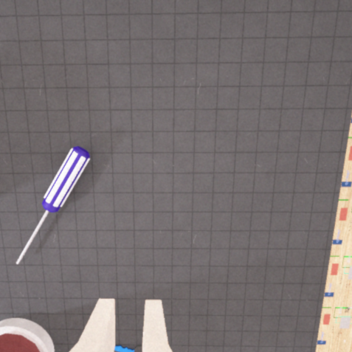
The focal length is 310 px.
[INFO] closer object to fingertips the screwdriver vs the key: screwdriver
